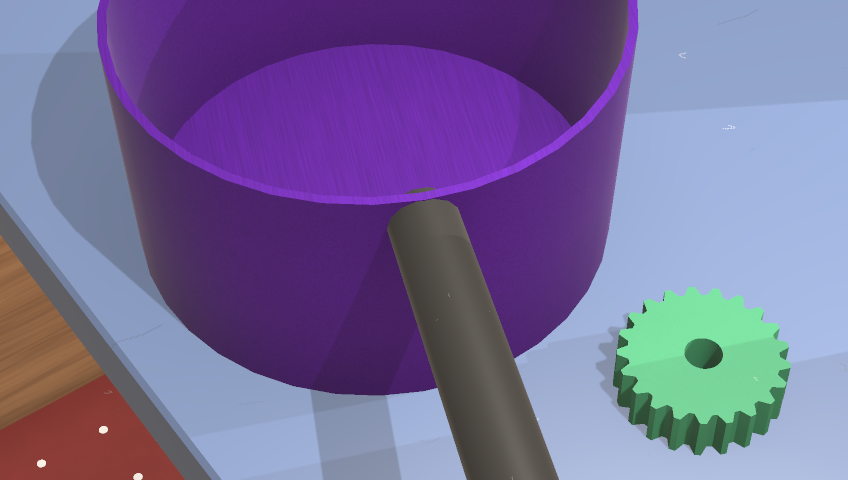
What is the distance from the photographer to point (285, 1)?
2.251ft

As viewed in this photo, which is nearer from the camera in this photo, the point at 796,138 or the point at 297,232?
the point at 297,232

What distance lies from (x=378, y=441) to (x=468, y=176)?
115 mm

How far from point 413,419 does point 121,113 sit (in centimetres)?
13.4

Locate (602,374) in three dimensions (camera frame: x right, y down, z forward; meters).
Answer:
(0.058, 0.044, 0.613)

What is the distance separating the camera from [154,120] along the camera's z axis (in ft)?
2.158

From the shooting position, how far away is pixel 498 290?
583 mm

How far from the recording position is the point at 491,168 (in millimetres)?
668

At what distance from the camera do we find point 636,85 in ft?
2.302

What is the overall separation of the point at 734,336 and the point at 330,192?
153 millimetres

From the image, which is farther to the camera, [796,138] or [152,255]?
[796,138]

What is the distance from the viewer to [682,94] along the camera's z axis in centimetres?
69.8

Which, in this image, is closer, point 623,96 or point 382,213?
point 382,213

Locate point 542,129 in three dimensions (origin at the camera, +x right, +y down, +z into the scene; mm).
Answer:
(43, -40, 681)

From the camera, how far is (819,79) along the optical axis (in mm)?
703

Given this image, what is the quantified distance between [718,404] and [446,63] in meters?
0.187

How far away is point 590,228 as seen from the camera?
0.605m
